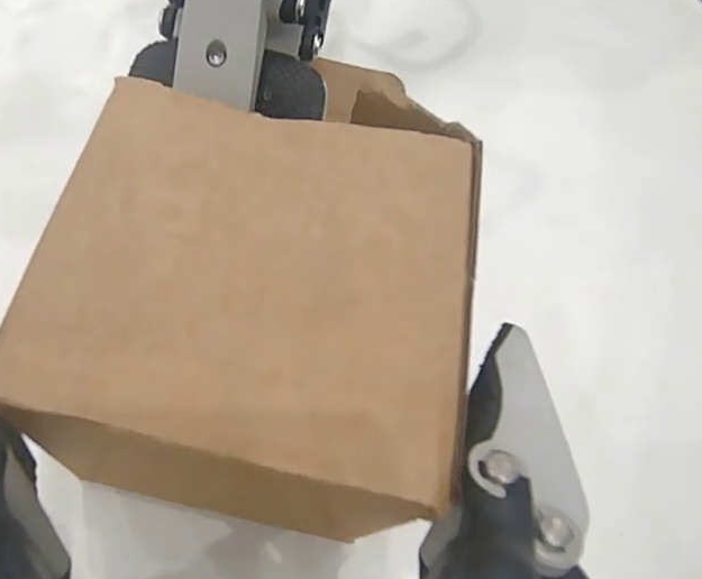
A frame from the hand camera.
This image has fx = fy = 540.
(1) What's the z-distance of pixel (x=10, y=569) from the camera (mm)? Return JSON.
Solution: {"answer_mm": 61}
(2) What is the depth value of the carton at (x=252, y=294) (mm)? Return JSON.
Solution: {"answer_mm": 94}
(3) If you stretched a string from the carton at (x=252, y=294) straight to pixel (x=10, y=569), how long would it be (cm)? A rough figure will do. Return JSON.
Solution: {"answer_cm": 6}
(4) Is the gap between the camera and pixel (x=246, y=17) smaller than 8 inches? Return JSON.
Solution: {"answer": true}
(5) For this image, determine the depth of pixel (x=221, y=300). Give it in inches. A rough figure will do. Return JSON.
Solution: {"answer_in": 4}
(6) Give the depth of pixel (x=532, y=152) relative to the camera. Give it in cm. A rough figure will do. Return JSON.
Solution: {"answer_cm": 24}
